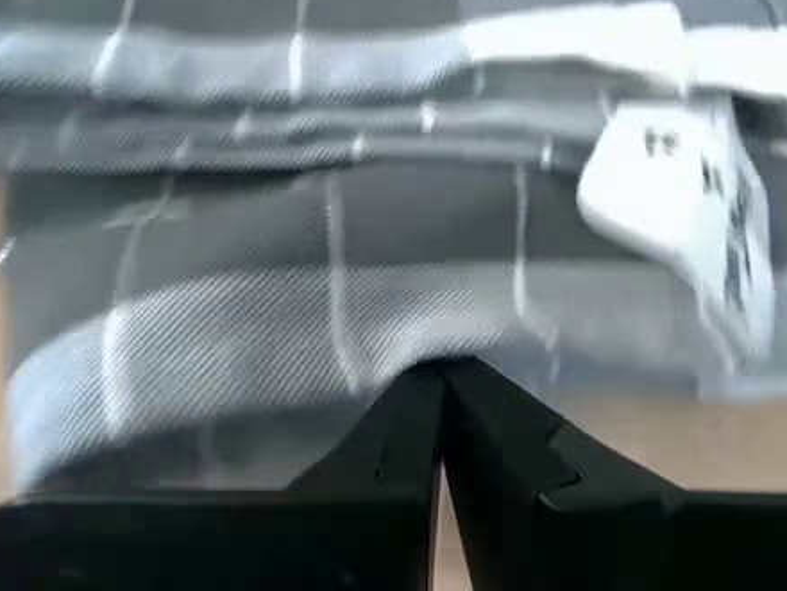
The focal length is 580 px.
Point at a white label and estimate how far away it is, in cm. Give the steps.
Pixel: (680, 183)
Edges: (612, 117), (776, 289)
Apparent size = sqrt((776 - 612)**2 + (289 - 117)**2) = 238 px
Actual size ~ 4.6 cm
Distance = focal length * actual size / apparent size = 580 * 4.6 / 238 = 11.2 cm
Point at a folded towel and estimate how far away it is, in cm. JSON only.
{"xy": [351, 350], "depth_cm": 9.4}
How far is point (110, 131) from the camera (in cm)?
10.7
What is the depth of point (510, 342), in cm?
9.9
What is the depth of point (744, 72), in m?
0.119
